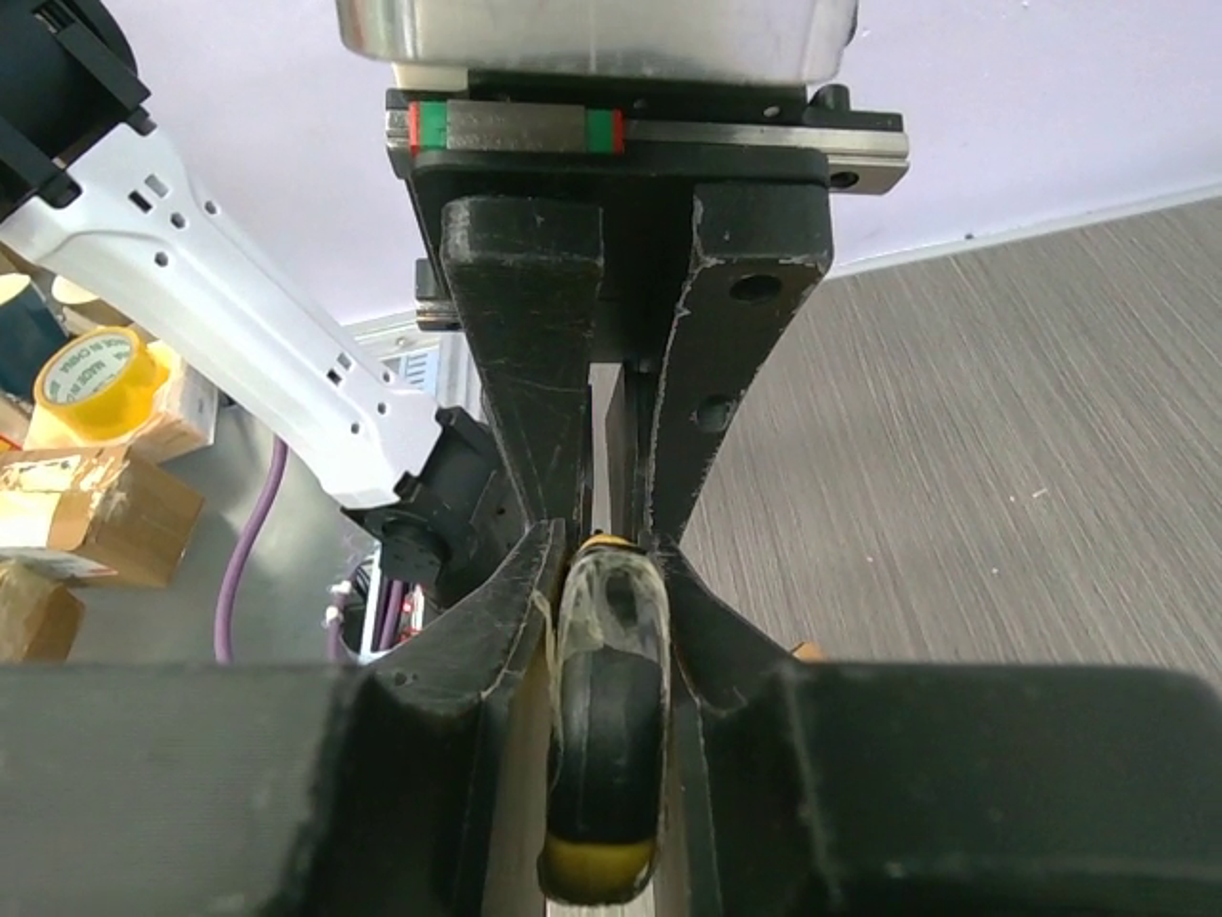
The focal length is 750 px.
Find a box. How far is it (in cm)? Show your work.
Position in the image: (90, 516)
Edges: (101, 447), (101, 583)
Size in pixels = 583 - 447 = 136 px
Real size ~ 10.3 cm
Depth = focal length * real size / size in pixels = 750 * 10.3 / 136 = 56.8 cm
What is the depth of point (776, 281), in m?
0.109
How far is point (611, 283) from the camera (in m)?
0.127
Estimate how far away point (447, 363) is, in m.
0.674
